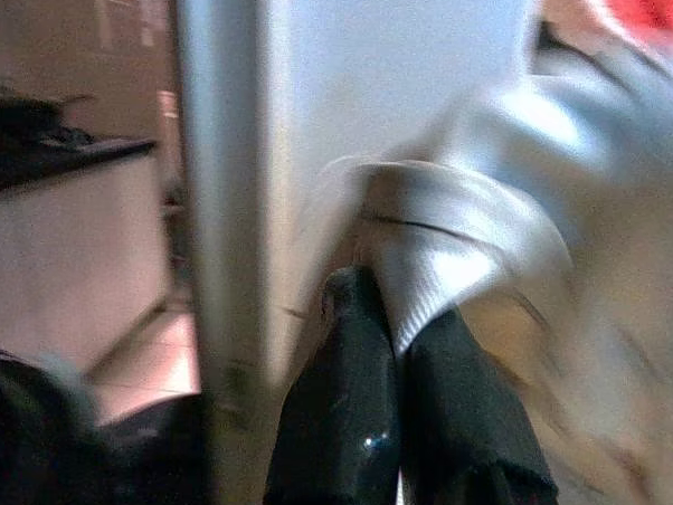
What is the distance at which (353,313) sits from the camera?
7.0 centimetres

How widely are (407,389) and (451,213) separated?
33mm

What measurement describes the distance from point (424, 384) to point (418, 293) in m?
0.015

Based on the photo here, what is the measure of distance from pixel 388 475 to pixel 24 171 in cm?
102.7

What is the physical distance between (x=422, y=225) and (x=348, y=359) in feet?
0.095

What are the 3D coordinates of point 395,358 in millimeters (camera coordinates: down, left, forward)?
(16, -9, 67)

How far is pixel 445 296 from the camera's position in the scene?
0.072m

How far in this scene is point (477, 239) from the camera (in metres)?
0.082

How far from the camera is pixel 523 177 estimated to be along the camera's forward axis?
0.106 metres

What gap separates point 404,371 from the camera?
0.220 ft

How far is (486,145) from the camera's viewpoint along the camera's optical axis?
0.103 m

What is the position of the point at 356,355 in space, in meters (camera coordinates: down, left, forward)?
(0.014, -0.003, 0.064)

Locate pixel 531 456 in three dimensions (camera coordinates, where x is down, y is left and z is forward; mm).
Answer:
(26, -25, 57)

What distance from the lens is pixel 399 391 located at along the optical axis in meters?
0.067

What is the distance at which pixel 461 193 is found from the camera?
0.275 ft

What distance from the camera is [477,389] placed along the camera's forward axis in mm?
61
